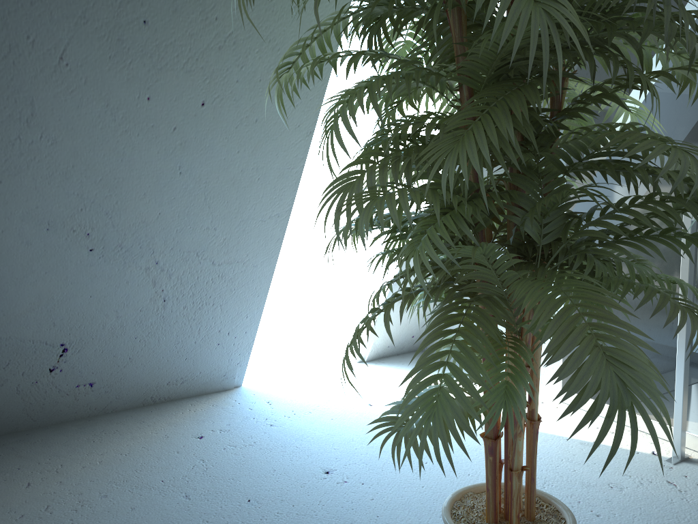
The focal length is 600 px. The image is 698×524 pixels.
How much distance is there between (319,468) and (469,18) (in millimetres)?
1552

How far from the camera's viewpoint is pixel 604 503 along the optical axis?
1.83 m

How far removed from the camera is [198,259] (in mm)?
2275

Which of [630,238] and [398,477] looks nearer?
[630,238]

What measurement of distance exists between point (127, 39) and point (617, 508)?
76.1 inches

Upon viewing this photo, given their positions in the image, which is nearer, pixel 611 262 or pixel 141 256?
pixel 611 262

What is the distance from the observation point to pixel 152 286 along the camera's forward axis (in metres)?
2.26

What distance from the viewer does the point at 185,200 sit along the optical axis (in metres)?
2.06

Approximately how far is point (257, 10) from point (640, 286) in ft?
4.19

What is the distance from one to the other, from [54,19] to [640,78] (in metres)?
1.35

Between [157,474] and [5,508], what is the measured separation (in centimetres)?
46

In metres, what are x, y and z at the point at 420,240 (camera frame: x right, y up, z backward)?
(0.13, 0.04, -1.10)

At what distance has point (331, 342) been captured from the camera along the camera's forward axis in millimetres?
3549

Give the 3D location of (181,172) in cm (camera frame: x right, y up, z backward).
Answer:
(-55, 29, -197)

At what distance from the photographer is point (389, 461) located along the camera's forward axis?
2146 mm

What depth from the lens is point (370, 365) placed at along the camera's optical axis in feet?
10.7

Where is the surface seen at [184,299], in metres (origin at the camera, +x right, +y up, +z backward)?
(-0.65, -0.15, -2.39)

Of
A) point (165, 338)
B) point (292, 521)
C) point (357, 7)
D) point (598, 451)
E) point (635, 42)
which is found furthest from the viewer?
point (165, 338)

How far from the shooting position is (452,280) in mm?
1285

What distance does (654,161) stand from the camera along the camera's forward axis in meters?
2.20

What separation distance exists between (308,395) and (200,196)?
3.89 ft

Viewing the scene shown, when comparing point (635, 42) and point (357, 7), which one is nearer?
point (635, 42)

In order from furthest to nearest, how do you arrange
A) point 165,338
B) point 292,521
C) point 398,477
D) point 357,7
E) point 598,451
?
point 165,338, point 598,451, point 398,477, point 292,521, point 357,7
